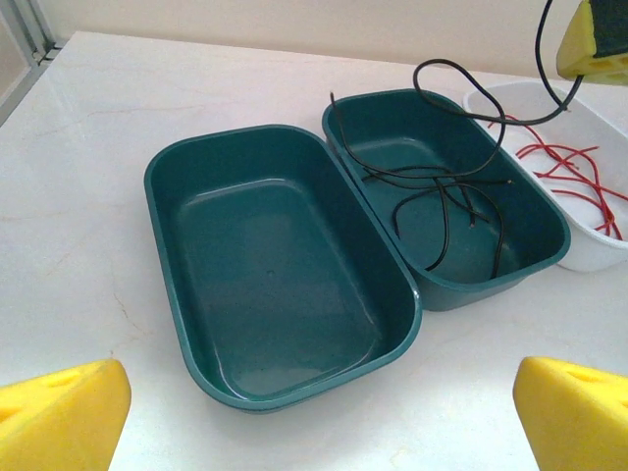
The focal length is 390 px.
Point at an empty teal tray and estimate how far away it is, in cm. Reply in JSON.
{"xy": [274, 265], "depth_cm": 34.7}
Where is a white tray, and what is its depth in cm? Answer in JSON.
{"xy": [589, 253], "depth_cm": 34.6}
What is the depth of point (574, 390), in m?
0.07
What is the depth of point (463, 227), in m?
0.40
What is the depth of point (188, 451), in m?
0.26
